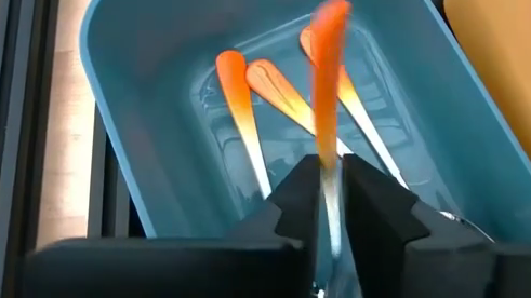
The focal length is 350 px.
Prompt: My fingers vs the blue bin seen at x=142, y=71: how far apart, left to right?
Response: Left by 7.9 cm.

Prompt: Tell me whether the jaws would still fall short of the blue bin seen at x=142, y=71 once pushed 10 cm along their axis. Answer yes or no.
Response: No.

